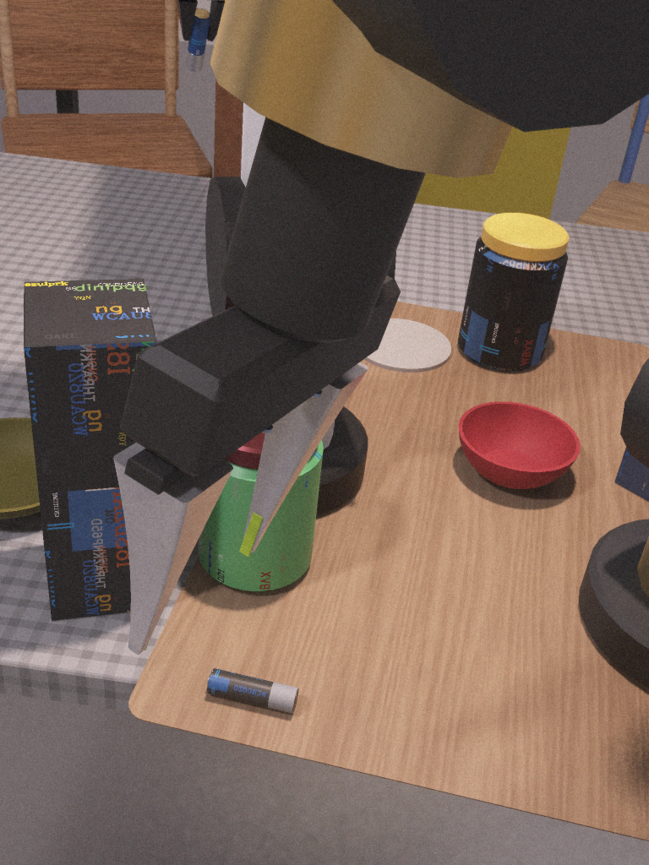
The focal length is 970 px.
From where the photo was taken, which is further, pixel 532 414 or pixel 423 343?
pixel 423 343

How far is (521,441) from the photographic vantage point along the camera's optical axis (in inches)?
30.42

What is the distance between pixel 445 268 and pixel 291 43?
84.1 cm

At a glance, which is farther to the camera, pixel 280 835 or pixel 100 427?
pixel 280 835

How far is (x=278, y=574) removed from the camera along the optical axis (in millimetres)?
611

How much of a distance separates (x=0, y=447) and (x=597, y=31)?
0.586 meters

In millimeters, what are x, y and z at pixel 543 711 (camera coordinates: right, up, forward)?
(127, -162, 563)

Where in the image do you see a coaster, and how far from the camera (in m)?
(411, 347), 0.893 m

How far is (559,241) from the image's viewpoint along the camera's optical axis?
82.2 cm

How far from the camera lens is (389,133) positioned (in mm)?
233

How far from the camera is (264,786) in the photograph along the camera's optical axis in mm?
1412

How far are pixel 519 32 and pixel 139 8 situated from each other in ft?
7.605

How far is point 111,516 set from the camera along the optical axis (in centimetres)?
55.2

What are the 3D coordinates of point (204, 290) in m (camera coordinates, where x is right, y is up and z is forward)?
(-0.118, 0.141, 0.961)

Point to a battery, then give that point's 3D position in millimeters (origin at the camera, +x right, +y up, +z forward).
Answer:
(198, 40), at (-132, 410, 1017)

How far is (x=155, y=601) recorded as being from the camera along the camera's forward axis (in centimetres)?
31.4

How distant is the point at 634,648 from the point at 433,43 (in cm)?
46.4

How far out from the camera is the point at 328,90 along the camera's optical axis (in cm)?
22.9

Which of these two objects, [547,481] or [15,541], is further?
[547,481]
